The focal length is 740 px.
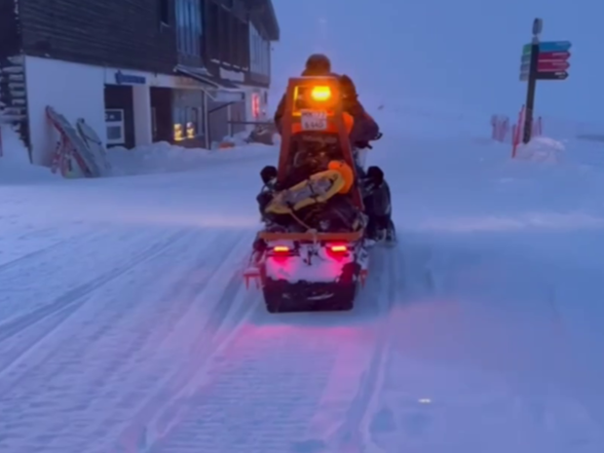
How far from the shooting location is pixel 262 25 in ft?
129

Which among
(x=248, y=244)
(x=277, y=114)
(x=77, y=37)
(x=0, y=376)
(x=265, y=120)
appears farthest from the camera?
(x=265, y=120)

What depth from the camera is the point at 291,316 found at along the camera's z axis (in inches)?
212

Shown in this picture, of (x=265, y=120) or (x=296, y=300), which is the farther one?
(x=265, y=120)

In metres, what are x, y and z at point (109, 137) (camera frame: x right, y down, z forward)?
(-5.42, -2.50, 20.67)

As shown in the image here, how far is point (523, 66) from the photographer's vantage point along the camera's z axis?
56.0 ft

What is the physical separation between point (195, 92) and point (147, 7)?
277 inches

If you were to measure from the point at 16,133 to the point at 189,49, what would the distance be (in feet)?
39.9

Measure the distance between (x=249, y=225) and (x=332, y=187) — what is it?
133 inches

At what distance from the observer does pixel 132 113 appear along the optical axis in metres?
21.8

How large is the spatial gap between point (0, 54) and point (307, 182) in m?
11.3

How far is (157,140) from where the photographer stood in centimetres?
2432

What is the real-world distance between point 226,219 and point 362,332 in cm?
449

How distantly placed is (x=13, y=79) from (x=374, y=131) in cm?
1045

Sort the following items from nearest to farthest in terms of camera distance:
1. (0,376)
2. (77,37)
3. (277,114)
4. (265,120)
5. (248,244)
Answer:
(0,376)
(277,114)
(248,244)
(77,37)
(265,120)

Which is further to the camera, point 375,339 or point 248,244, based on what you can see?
point 248,244

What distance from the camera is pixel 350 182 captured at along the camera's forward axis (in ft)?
18.2

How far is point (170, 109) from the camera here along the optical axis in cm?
2497

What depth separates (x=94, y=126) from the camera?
18142mm

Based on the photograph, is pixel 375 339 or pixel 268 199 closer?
pixel 375 339

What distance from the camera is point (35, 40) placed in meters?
15.0

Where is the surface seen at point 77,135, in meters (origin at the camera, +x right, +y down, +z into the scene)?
(-4.86, -1.96, 15.88)

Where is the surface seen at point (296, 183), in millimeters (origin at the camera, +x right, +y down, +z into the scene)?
(-42, -339, 5812)
